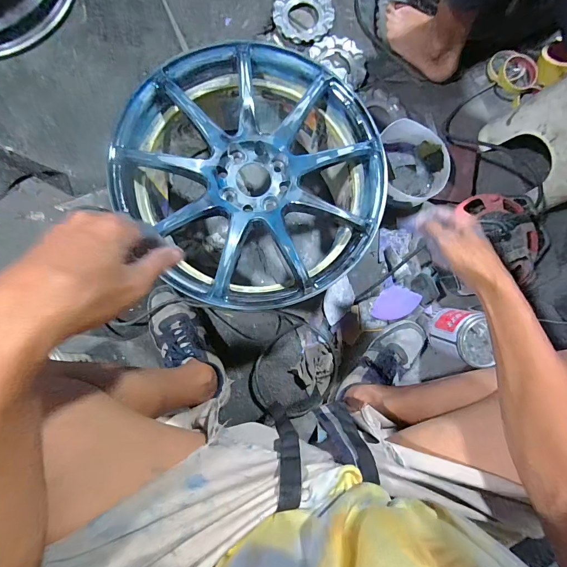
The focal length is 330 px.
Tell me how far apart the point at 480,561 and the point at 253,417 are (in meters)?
0.504

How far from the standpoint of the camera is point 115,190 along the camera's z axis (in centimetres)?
51.2

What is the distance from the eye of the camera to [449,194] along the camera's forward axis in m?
0.726

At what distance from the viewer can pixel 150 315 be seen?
2.209ft

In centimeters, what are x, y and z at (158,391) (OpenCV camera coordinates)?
(-17.0, 14.9, 45.5)

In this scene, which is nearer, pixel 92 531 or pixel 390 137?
pixel 92 531

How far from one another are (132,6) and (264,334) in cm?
74.5

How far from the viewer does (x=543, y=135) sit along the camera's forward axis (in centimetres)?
62.3

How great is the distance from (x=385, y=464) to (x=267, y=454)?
0.147 meters

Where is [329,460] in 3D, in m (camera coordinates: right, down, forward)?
(0.057, 0.220, 0.400)

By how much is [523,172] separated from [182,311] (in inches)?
31.39

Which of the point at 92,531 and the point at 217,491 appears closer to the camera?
the point at 92,531

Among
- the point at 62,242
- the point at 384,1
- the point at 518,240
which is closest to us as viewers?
the point at 62,242

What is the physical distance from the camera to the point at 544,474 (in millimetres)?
298

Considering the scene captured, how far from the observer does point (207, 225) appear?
0.709 meters

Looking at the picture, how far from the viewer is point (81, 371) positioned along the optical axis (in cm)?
35.4

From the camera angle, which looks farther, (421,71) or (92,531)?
(421,71)

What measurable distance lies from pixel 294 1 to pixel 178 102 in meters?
0.442

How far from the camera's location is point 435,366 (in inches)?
29.29

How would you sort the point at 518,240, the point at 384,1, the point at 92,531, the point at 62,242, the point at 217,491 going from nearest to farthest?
the point at 62,242, the point at 92,531, the point at 217,491, the point at 518,240, the point at 384,1

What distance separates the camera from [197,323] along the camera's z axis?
2.197 feet

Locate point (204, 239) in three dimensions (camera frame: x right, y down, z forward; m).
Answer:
(-0.161, -0.089, 0.690)

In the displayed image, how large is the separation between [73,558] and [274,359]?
45.6cm
